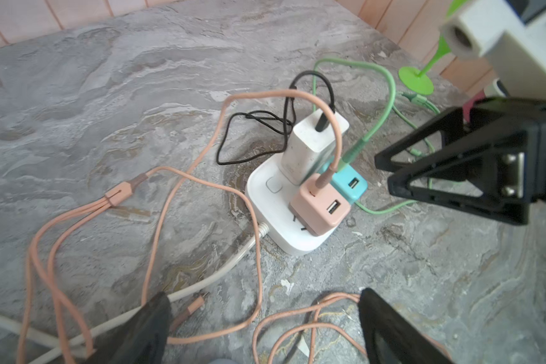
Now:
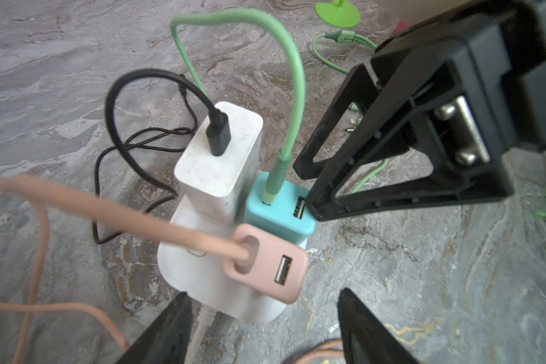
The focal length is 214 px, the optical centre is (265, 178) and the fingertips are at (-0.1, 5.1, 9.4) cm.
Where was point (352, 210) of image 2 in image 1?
[416, 196]
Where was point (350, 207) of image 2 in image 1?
[416, 194]
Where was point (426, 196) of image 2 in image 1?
[471, 205]
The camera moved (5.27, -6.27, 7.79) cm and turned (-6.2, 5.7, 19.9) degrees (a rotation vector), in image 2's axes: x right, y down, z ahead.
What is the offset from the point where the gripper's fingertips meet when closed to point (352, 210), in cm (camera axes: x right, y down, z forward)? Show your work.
Same point in image 1: (416, 196)
Lens distortion: small
With the camera's turn undone = (416, 196) rotated by (6.2, -5.7, -19.9) degrees = (381, 127)
Parallax in y = 127 - 210 = -83 px
Pixels from centre = 127 - 178 = -51 px
Depth = (focal length * move down - pixels from centre * move ahead) / parallax = (214 * (-6.27) - (-51) * 7.79) / (-83) = (-1341.78 - (-397.29)) / (-83) = -944.49 / (-83) = 11.4 cm
Right of the camera = (x - centre x) * depth / focal length = (352 - 265) * 11.4 / 214 = 4.6 cm
Down from the camera = (y - centre y) * depth / focal length = (210 - 178) * 11.4 / 214 = 1.7 cm
From the fingertips = (right, down, depth) - fingertips = (4.6, 1.7, 11.4) - (-0.1, 5.1, 9.4) = (4.7, -3.4, 2.0) cm
Between the fingers? no
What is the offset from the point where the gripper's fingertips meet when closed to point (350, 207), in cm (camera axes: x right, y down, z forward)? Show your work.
Same point in image 1: (416, 194)
Lens distortion: small
With the camera's turn undone = (416, 194) rotated by (6.2, -5.7, -19.9) degrees = (381, 125)
Parallax in y = 125 - 207 = -82 px
Pixels from centre = 125 - 178 = -53 px
Depth = (focal length * move down - pixels from centre * move ahead) / parallax = (214 * (-6.27) - (-53) * 7.79) / (-82) = (-1341.78 - (-412.87)) / (-82) = -928.91 / (-82) = 11.3 cm
Right of the camera = (x - centre x) * depth / focal length = (350 - 265) * 11.3 / 214 = 4.5 cm
Down from the camera = (y - centre y) * depth / focal length = (207 - 178) * 11.3 / 214 = 1.5 cm
From the fingertips = (right, down, depth) - fingertips = (4.5, 1.5, 11.3) - (-0.1, 5.1, 9.4) = (4.6, -3.6, 1.9) cm
Between the fingers? no
